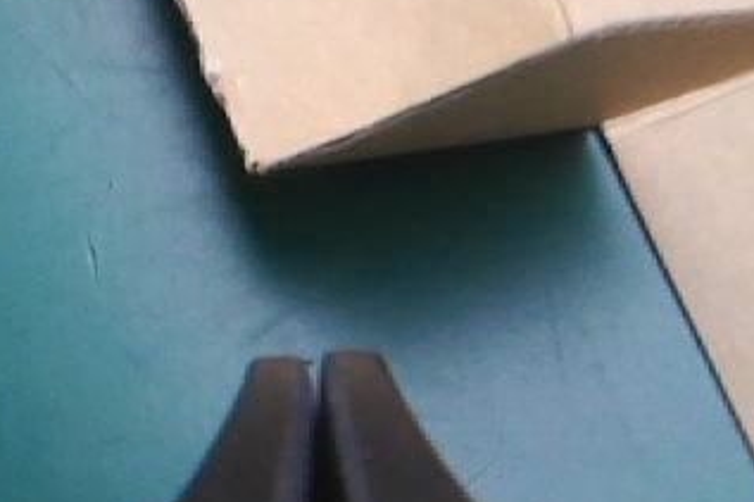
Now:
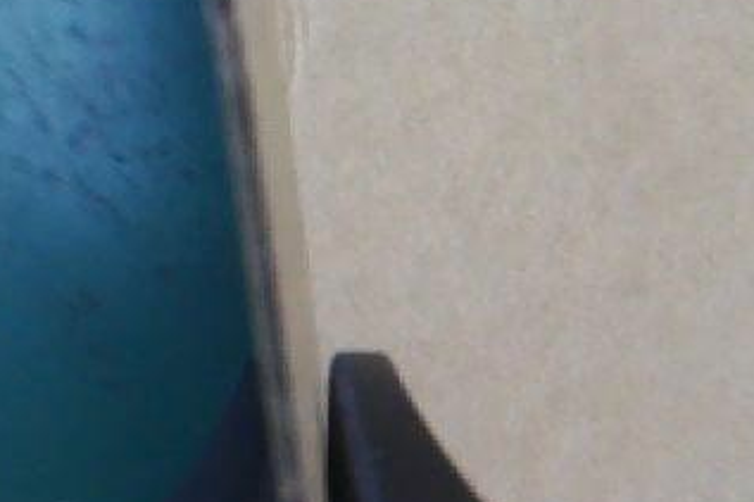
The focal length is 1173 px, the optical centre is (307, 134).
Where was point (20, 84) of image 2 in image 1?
out of view
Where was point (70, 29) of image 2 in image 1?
out of view
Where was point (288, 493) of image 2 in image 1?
on the gripper
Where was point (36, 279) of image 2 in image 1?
out of view
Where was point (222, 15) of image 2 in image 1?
out of view
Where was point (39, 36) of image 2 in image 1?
out of view
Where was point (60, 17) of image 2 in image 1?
out of view
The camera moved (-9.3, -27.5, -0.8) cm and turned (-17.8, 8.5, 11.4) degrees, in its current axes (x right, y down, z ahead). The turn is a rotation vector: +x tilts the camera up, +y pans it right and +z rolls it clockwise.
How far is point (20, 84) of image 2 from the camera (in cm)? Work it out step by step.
Match in image 1: out of view, so can't triangulate
Estimated depth ≈ 27.1 cm
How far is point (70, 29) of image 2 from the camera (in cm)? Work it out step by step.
Match in image 1: out of view, so can't triangulate
Estimated depth ≈ 27.3 cm
